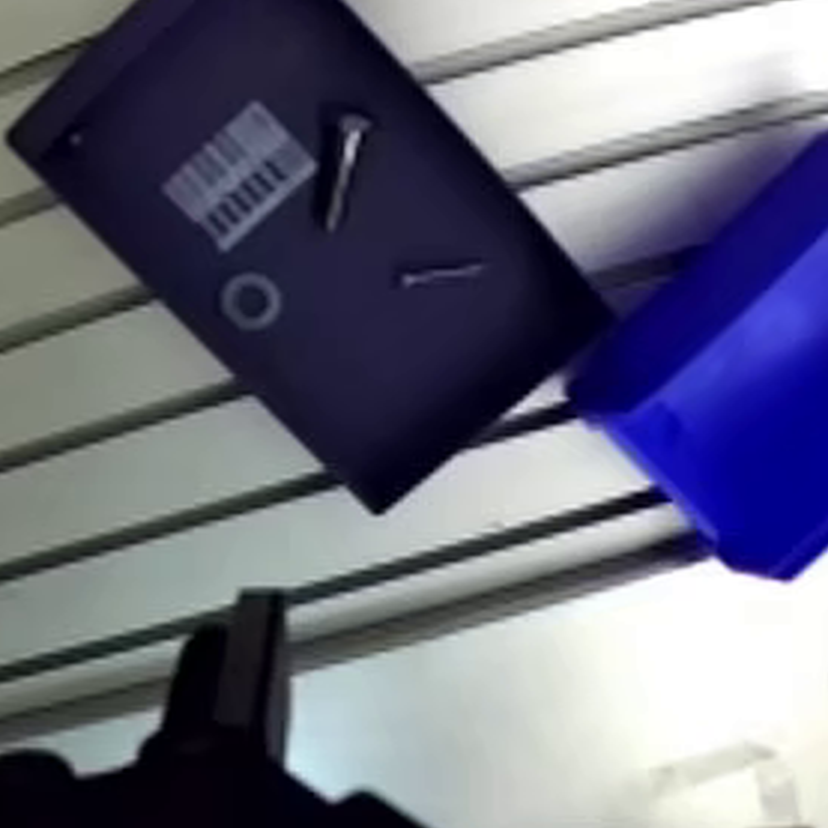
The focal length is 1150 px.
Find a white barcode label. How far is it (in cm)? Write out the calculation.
Pixel: (234, 174)
Endpoints: (191, 223), (289, 130)
Apparent span = √((289 - 191)² + (223 - 130)²) = 135 px
True span ≈ 5.2 cm
Depth = focal length × true span / apparent span = 1150 × 5.2 / 135 = 44.3 cm
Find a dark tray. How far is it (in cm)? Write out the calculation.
Pixel: (393, 387)
Endpoints: (122, 17), (502, 415)
Apparent span = √((502 - 122)² + (415 - 17)²) = 550 px
True span ≈ 20.9 cm
Depth = focal length × true span / apparent span = 1150 × 20.9 / 550 = 43.7 cm
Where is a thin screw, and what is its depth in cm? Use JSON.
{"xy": [443, 273], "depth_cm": 44.1}
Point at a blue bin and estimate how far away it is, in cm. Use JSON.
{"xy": [814, 351], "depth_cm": 46.6}
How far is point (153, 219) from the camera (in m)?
0.433
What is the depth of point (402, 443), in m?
0.470
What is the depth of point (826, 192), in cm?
38.9
